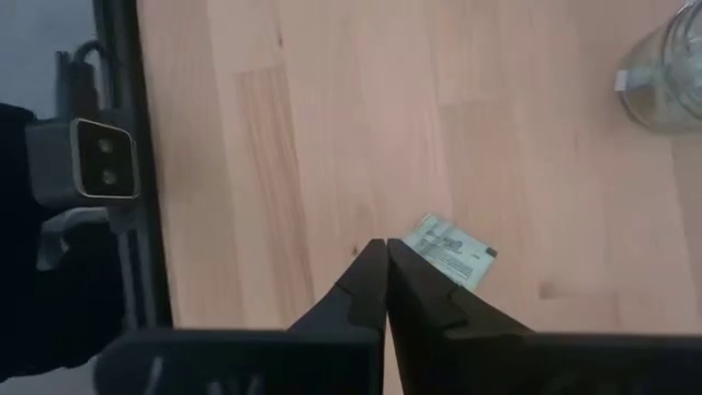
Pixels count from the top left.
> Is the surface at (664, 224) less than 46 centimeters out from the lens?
Yes
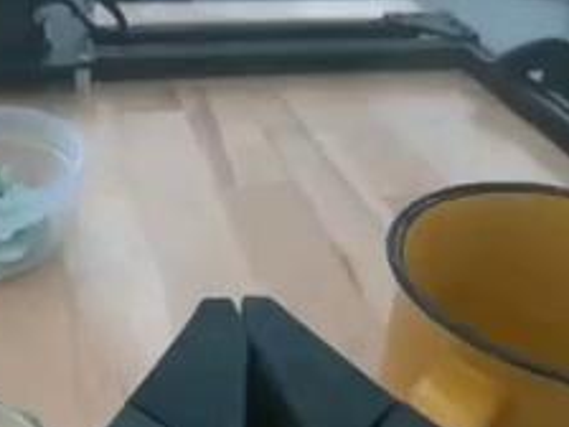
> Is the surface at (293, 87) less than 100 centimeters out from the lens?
Yes
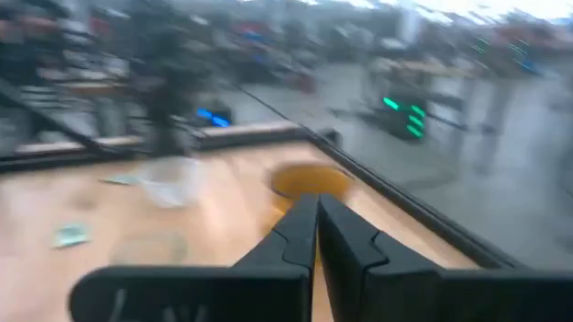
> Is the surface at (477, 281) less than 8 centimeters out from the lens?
Yes
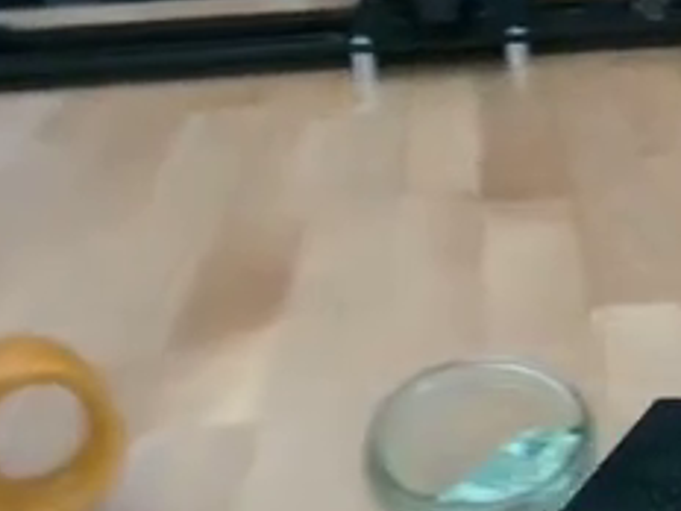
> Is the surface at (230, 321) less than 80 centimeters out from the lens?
Yes
